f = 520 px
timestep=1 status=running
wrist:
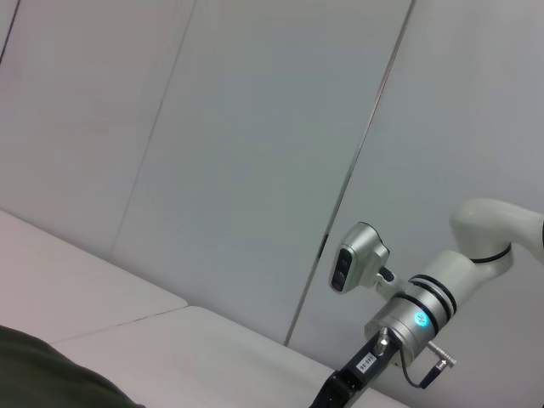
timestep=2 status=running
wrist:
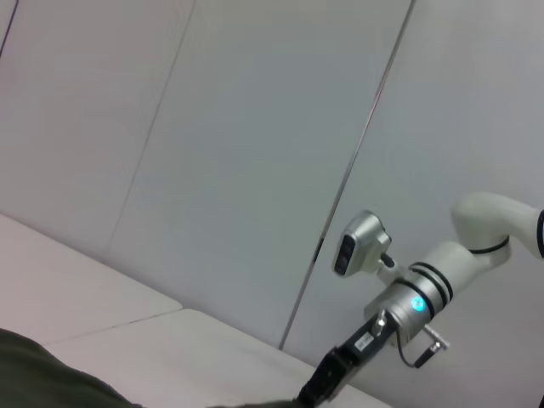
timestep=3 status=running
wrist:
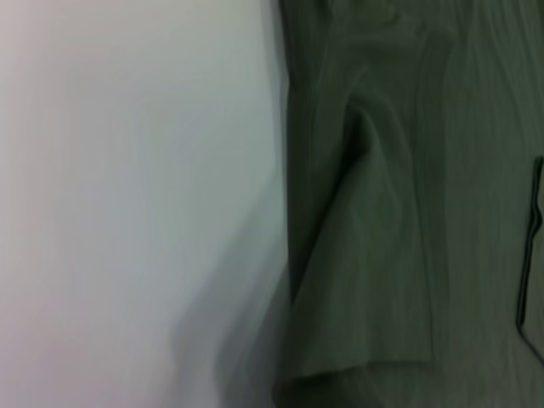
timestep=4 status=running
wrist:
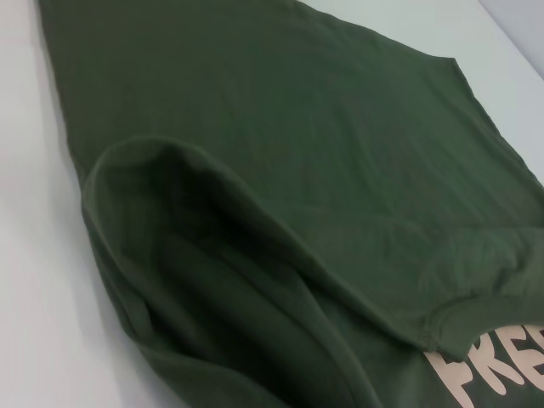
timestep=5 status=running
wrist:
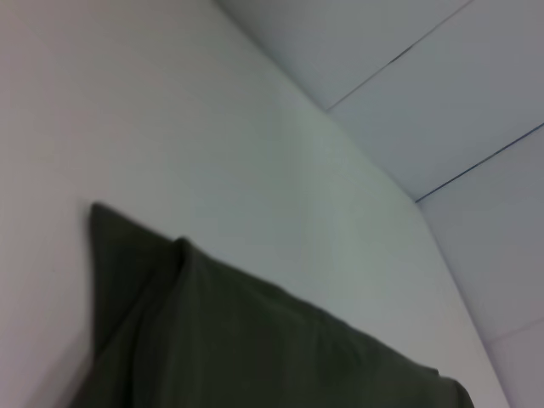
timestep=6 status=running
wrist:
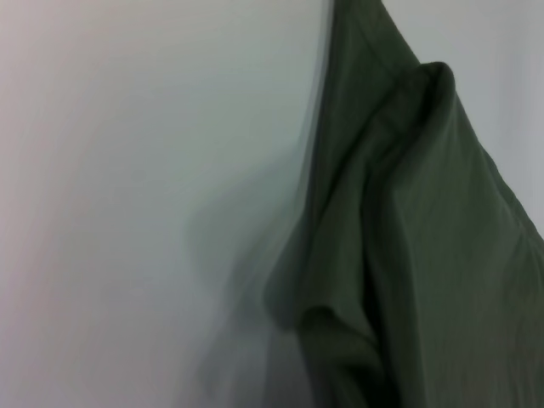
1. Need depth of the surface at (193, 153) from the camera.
about 6.1 inches
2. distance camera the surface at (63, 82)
about 4.9 inches
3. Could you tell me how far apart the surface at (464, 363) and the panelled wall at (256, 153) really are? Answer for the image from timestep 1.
about 18.1 inches
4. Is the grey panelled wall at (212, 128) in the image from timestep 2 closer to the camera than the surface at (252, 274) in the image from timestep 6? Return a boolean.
false
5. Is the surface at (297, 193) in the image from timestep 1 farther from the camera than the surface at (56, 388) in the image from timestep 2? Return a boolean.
true
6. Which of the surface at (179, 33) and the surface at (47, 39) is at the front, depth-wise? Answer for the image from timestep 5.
the surface at (47, 39)
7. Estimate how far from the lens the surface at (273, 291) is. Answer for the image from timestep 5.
about 17.8 inches
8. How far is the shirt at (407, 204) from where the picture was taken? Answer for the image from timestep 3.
about 11.1 inches
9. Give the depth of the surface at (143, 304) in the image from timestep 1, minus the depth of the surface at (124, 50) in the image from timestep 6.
26.1 inches
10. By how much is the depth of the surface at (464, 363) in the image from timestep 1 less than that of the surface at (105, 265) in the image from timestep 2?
7.1 inches
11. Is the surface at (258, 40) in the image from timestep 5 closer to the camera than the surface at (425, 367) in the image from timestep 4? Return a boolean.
false
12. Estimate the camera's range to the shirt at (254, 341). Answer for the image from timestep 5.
about 15.2 inches
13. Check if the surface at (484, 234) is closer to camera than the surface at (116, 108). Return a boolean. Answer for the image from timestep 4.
false
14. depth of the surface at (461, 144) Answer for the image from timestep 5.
about 42.7 inches
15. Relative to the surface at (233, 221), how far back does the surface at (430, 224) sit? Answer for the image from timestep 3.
about 4.4 inches
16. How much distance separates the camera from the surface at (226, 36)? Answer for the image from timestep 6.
about 6.6 inches
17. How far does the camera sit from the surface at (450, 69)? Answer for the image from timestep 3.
about 14.0 inches
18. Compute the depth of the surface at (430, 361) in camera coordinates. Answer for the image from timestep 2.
about 30.9 inches
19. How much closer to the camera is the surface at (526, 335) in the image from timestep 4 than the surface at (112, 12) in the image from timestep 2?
24.2 inches
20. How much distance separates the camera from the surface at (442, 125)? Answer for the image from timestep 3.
about 13.0 inches
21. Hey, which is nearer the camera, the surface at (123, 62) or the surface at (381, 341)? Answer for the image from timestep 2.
the surface at (381, 341)
